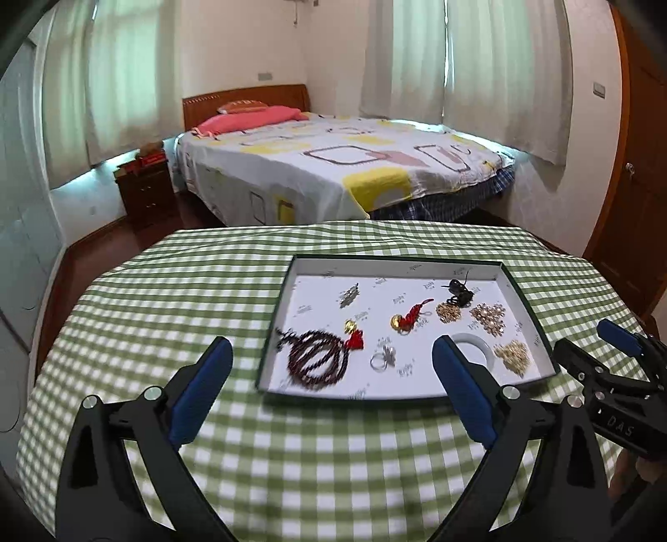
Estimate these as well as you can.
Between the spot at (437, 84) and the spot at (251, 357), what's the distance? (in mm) About 1935 mm.
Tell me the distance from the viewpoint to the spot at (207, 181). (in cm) About 121.3 cm.
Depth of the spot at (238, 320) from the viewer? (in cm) About 31.4 cm.
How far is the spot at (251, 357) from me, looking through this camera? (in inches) About 10.6 in.
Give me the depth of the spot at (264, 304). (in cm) About 33.9 cm.
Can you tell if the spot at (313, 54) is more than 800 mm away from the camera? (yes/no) Yes.
